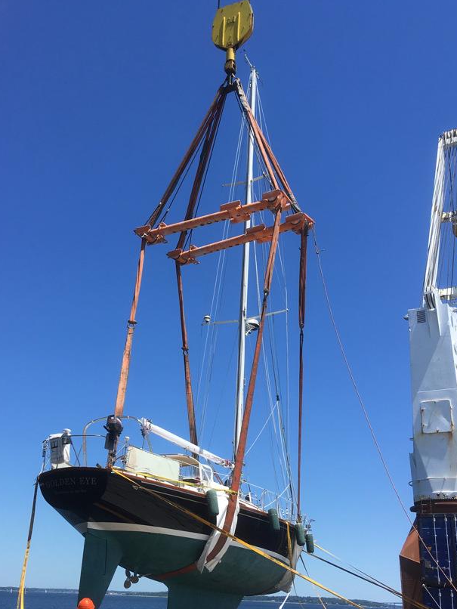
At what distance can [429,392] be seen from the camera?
22.4 m

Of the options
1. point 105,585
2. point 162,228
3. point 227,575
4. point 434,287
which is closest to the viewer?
point 105,585

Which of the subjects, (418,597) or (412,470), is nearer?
(418,597)

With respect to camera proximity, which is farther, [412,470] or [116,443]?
[412,470]

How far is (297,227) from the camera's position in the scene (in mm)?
19866

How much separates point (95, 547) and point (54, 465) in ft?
6.95

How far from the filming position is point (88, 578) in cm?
1371

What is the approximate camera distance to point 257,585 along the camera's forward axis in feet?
59.5

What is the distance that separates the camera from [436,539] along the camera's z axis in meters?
18.3

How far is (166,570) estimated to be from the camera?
1525 cm

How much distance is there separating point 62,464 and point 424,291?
15207 mm

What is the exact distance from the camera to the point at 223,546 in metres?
15.4

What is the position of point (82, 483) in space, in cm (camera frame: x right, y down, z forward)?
(-320, 392, 1371)

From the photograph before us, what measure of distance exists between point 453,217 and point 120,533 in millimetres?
18325

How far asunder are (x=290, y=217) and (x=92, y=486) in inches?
401

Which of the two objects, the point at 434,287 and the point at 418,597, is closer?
the point at 418,597

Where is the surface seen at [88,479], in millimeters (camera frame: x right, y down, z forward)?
(-3044, 3808, 13606)

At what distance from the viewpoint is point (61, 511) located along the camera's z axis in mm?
14682

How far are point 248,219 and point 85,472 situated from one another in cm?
945

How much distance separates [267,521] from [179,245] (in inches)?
371

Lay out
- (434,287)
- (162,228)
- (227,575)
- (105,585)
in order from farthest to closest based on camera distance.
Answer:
(434,287) → (162,228) → (227,575) → (105,585)

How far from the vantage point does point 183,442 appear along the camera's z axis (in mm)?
16986

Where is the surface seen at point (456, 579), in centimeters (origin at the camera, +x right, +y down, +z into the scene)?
(642, 775, 1769)
